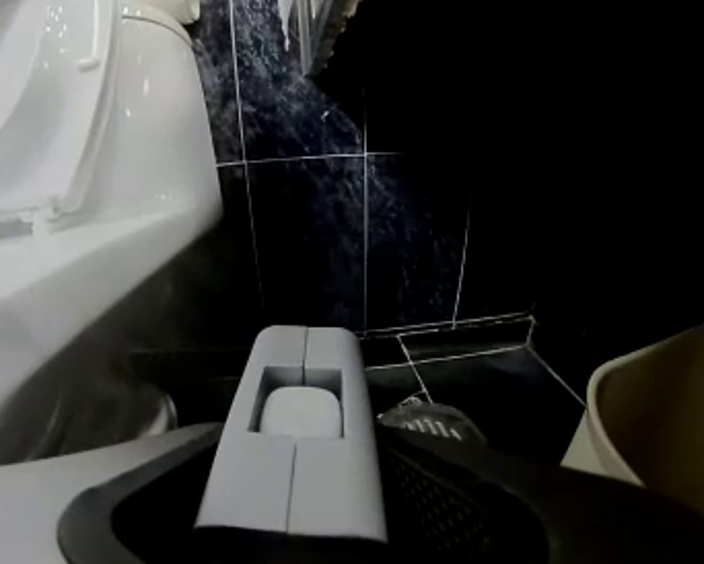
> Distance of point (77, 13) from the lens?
18.0 cm
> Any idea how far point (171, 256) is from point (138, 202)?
8.8 cm
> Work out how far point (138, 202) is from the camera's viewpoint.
31.3 cm
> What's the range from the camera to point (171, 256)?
30.6 cm
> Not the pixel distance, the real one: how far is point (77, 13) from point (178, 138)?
20.2 cm
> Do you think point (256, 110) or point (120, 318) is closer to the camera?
point (120, 318)
